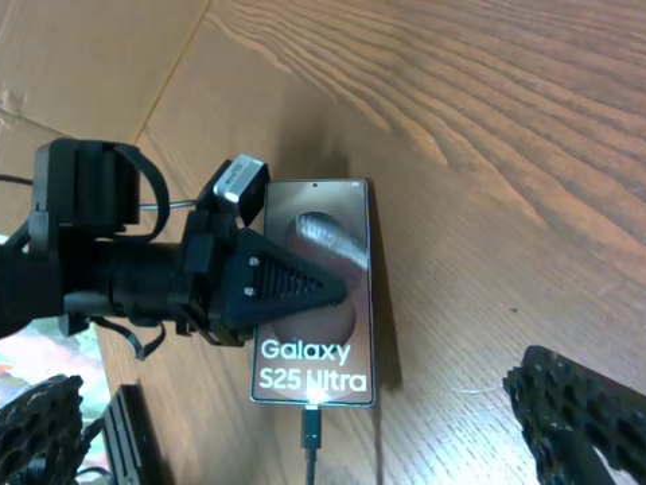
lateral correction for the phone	right
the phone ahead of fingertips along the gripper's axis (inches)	6
